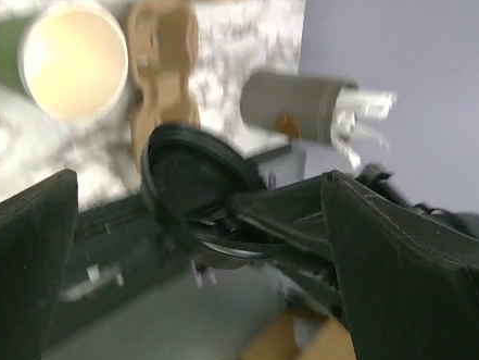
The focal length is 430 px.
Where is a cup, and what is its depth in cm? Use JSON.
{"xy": [61, 56], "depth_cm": 37.0}
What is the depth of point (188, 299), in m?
0.673
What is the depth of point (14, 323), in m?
0.102
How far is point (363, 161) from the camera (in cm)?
80.0
